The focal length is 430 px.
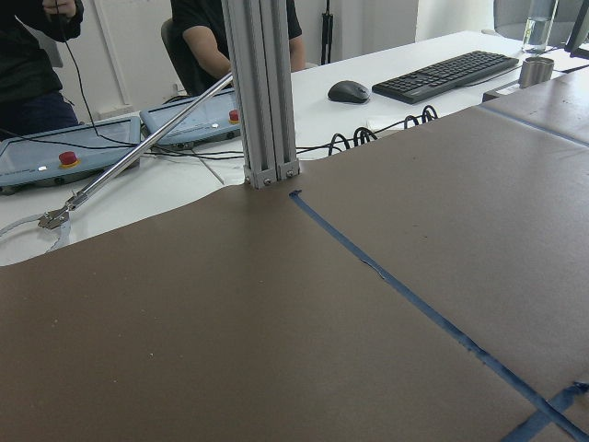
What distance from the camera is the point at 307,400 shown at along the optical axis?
12.14 inches

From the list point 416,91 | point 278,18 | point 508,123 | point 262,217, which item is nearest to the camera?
point 278,18

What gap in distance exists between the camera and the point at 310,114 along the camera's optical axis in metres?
1.011

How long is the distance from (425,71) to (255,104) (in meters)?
0.830

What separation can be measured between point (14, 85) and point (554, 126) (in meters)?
1.277

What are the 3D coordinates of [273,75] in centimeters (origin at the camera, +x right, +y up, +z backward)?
(-2.4, 16.6, -48.0)

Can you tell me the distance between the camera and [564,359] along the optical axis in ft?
1.048

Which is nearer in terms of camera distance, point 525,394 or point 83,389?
point 525,394

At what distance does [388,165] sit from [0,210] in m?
0.663

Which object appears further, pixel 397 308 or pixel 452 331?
pixel 397 308

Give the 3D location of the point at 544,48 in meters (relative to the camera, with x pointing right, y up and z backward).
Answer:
(0.738, 0.519, -1.262)

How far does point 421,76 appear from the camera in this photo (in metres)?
1.122

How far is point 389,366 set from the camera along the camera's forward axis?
0.327m

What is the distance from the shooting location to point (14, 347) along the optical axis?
1.208 feet

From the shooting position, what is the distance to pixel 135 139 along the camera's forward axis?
90.2 cm

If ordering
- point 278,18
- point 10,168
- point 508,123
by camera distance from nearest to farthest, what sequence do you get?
1. point 278,18
2. point 508,123
3. point 10,168

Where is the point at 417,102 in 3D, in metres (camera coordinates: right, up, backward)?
(0.293, 0.289, -1.025)

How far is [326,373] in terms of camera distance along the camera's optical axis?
0.326m

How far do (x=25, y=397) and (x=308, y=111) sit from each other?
837mm

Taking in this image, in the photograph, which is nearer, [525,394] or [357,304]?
[525,394]

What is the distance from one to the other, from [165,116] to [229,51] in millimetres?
584

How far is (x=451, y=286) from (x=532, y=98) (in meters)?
0.520

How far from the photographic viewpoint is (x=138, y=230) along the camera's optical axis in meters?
0.500
